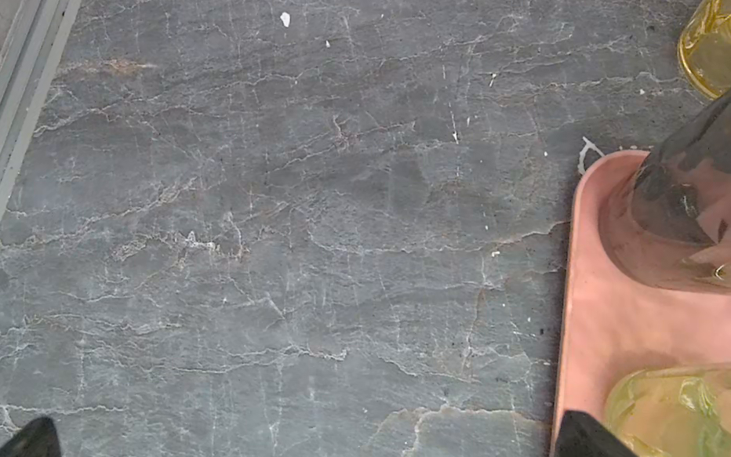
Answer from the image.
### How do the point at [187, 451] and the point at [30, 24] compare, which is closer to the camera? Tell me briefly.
The point at [187, 451] is closer.

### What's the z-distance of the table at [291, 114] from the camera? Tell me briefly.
The table at [291, 114] sits about 32.8 centimetres away.

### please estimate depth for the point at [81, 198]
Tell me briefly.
I'd say 31.7 centimetres.

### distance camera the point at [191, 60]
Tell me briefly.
Estimated at 33.2 centimetres.

